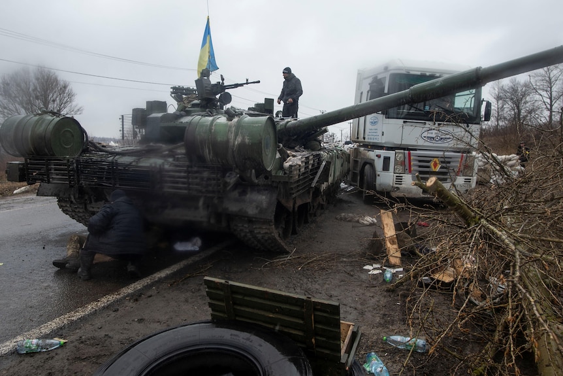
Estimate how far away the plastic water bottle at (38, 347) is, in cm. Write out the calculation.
Endpoints: (16, 347), (66, 341)
Actual size ≈ 38.3 cm
Size in the image = sqrt((66 - 16)^2 + (347 - 341)^2) = 50 px
Focal length ≈ 390 px
Distance from the camera = focal length * actual size / size in the image = 390 * 38.3 / 50 = 298.7 cm
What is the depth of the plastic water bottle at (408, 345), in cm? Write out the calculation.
Endpoints: (383, 339), (428, 346)
Actual size ≈ 34.2 cm
Size in the image = sqrt((428 - 383)^2 + (346 - 339)^2) = 46 px
Distance from the camera = focal length * actual size / size in the image = 390 * 34.2 / 46 = 290.0 cm
